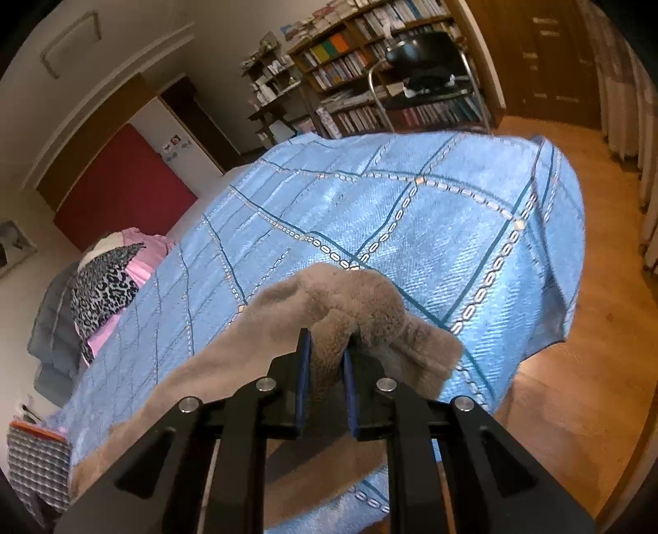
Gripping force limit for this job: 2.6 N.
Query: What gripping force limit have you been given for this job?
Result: The gripping force limit is 2.6 N.
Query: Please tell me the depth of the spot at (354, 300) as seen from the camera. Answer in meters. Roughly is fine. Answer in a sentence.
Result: I'd say 0.13 m.
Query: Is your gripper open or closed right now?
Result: Partly open, around bunched fabric
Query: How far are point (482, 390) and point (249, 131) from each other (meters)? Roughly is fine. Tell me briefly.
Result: roughly 4.52 m
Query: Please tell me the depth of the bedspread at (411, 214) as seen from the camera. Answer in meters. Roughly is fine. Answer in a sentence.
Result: It's 0.24 m away.
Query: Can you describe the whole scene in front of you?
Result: You are in a bedroom, with your black gripper at a bunched-up piece of soft brown fabric on a bed with a blue patterned cover. Pink and black-and-white patterned fabrics lie at the left side of the bed. Behind it are a full bookshelf, a black chair with a metal frame and a wooden floor.
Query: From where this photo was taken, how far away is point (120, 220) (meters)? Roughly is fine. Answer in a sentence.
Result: I'd say 2.58 m.
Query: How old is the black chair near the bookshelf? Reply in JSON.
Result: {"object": "black chair", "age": null, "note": "can't tell the age from a photo"}
